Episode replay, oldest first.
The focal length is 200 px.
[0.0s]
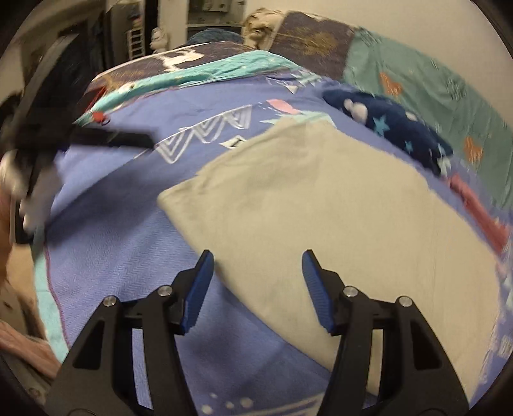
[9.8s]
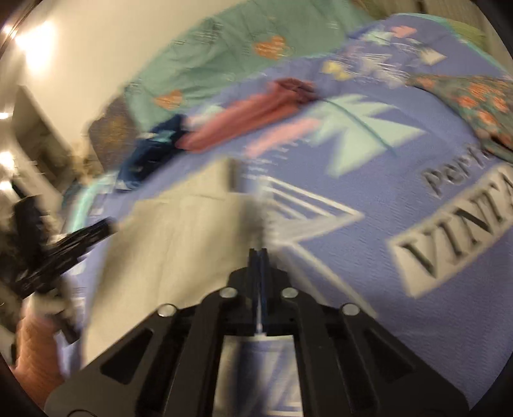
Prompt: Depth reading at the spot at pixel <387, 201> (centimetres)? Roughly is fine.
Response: 10 cm

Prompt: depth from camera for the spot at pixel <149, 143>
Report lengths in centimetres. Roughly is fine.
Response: 40 cm

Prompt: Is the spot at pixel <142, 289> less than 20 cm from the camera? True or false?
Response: true

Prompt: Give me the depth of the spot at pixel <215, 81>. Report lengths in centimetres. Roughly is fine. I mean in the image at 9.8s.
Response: 83 cm

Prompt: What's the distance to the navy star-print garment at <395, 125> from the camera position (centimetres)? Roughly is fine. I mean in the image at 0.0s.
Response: 34 cm

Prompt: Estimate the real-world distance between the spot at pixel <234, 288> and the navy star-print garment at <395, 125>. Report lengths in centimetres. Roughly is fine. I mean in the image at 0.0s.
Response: 45 cm

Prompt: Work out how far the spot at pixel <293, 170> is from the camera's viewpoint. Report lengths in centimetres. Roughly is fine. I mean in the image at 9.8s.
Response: 17 cm

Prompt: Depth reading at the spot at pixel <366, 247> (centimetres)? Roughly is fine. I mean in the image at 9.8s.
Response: 10 cm

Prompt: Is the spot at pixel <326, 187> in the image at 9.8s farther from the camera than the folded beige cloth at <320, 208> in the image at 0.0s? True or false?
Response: false

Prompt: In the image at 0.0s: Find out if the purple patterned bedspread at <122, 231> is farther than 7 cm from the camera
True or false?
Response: true

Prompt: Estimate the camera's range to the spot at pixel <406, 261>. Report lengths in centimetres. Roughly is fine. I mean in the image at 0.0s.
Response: 14 cm

